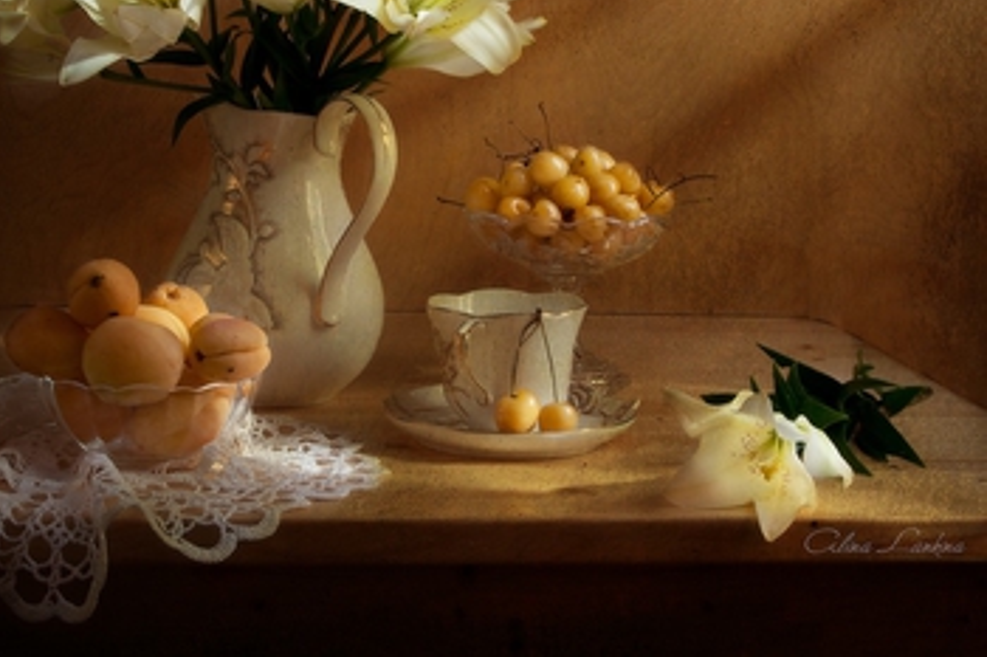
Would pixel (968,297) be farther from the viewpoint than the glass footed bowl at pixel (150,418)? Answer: yes
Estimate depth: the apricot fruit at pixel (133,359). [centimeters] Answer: About 128.7cm.
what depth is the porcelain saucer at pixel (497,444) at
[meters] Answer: About 1.352m from the camera.
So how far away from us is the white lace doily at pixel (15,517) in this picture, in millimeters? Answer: About 1239mm.
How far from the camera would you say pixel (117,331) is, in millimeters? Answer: Roughly 1292mm from the viewpoint.
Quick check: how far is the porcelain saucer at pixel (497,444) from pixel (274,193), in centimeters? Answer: Roughly 22.5cm.
